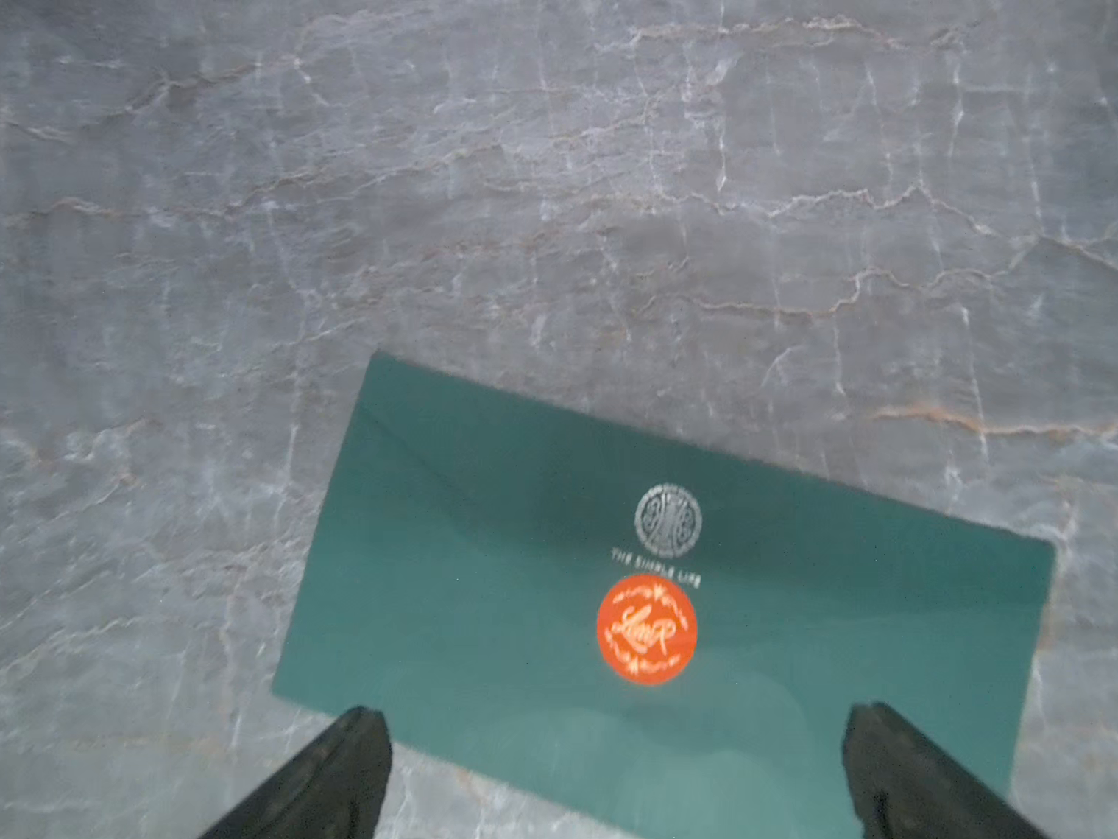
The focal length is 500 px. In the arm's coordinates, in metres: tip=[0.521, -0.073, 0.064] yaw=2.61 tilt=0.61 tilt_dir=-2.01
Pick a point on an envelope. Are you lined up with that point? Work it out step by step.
Envelope: at (616, 612)
Spot straight below the gripper: (625, 647)
Offset right in the image ~ -0.003 m
Offset up in the image ~ 0.010 m
Image right, in the arm's axes = (cos(yaw), sin(yaw)) = (cos(2.61), sin(2.61)) = (-0.862, 0.507)
Image up, in the arm's axes = (-sin(yaw), cos(yaw)) = (-0.507, -0.862)
Move = offset right * image right + offset up * image up = -0.003 * (-0.862, 0.507) + 0.010 * (-0.507, -0.862) = (-0.002, -0.010) m
Goal = tip + move = (0.521, -0.073) + (-0.002, -0.010) = (0.519, -0.083) m
Distance to move = sqrt((-0.002)**2 + (-0.010)**2) = 0.010 m
Lined up (within 0.02 m)? 0.010 < 0.02, so yes
